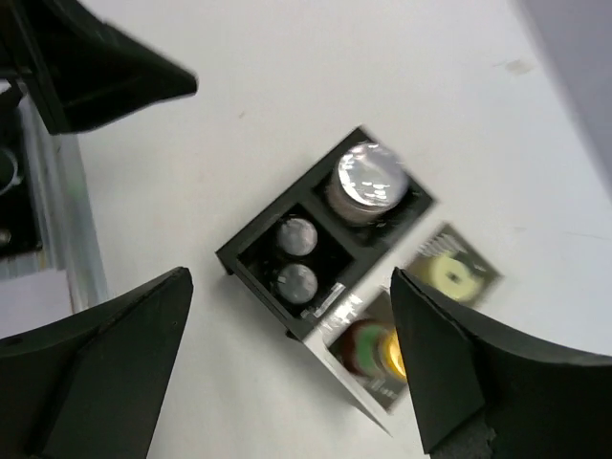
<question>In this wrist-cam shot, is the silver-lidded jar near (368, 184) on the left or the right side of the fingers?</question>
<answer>Right</answer>
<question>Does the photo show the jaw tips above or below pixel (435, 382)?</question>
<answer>Above</answer>
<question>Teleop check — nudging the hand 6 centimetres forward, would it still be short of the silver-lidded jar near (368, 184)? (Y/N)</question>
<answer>Y</answer>
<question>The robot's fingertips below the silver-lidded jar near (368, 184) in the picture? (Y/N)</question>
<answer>Y</answer>
